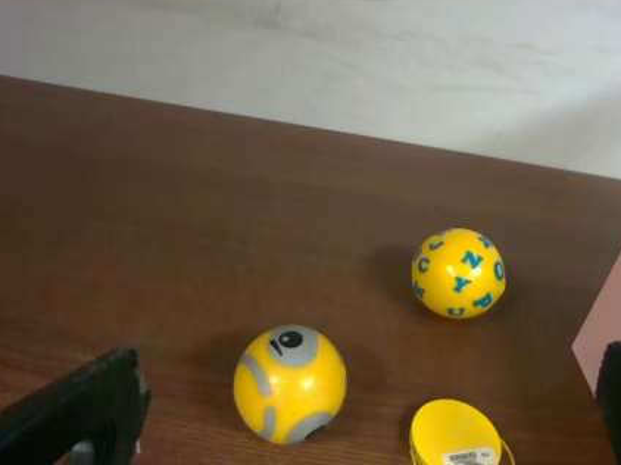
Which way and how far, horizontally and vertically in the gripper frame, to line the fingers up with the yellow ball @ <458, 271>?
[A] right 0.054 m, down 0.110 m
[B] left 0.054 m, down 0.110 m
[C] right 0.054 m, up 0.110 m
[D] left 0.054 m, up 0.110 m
A
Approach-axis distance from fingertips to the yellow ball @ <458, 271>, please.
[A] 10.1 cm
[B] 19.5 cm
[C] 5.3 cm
B
